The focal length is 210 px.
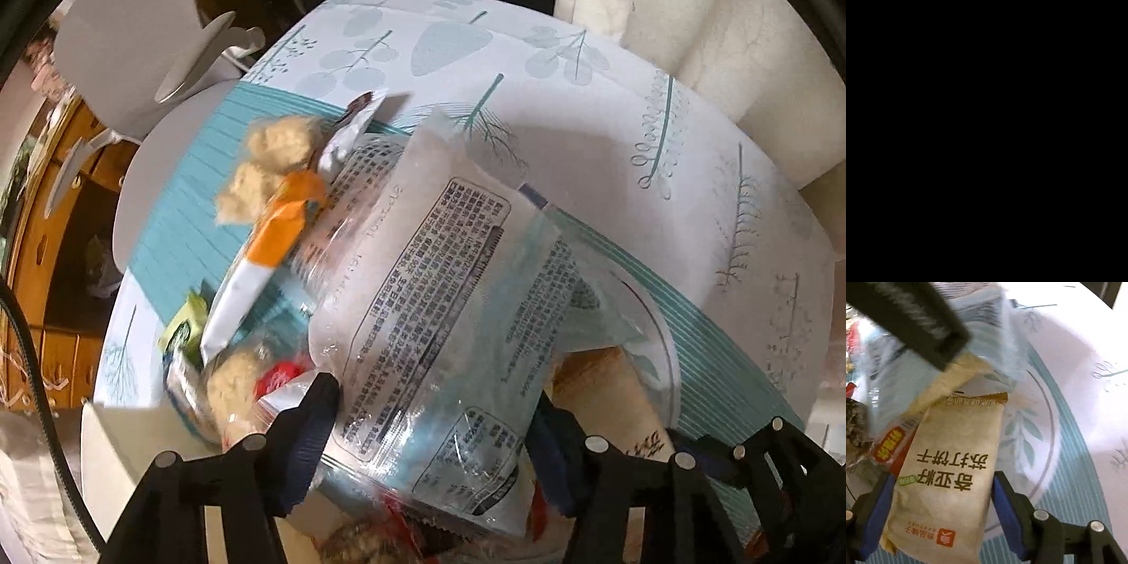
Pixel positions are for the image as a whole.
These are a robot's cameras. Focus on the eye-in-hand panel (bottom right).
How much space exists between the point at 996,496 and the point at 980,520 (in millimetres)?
15

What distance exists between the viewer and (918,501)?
0.10m

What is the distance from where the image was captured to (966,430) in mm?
129

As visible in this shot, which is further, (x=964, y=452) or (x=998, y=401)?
(x=998, y=401)

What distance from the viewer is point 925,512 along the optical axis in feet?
0.32

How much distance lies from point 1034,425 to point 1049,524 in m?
0.10

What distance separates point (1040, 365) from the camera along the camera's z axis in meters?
0.20

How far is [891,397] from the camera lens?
0.13 metres

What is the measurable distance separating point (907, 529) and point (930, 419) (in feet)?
0.24

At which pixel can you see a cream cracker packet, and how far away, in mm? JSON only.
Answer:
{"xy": [952, 468], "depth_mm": 113}

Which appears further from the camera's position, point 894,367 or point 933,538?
point 894,367

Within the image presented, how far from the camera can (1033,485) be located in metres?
0.15

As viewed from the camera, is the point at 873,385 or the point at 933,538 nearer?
the point at 933,538

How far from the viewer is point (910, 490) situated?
4.17 inches

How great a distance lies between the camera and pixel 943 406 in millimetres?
142

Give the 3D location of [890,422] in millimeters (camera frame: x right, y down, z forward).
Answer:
(-65, 0, 129)

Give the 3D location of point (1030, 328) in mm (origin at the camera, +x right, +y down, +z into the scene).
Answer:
(56, -110, 223)

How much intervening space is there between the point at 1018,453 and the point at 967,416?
52mm
